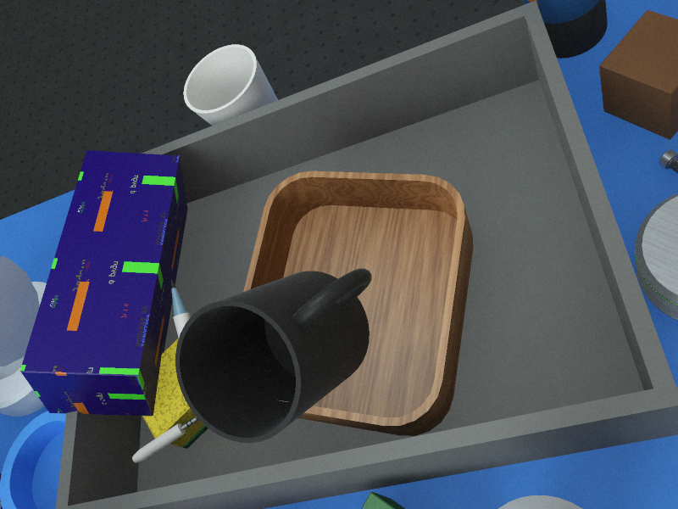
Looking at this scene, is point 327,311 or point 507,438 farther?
point 327,311

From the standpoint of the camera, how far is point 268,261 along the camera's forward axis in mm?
478

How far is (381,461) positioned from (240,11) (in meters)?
1.64

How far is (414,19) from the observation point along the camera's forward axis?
150.8cm

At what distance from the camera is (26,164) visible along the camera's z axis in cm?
187.9

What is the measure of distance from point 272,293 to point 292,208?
0.14 meters

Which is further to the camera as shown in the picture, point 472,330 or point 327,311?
point 472,330

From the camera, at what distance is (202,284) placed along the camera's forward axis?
1.905ft

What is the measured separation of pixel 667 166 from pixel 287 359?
11.67 inches

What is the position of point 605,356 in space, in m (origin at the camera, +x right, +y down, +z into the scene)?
(0.171, 0.065, 0.419)

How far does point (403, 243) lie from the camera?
486 mm

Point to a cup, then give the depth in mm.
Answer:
(226, 84), 610 mm

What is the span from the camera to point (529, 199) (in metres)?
0.49

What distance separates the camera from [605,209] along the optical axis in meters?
0.39

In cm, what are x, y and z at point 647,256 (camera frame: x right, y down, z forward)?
(19.1, 0.1, 40.4)

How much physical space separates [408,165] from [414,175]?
0.10 meters

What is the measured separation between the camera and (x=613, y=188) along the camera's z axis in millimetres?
469

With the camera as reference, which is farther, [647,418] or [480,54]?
[480,54]

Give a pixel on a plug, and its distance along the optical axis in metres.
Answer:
(162, 441), 0.474 metres
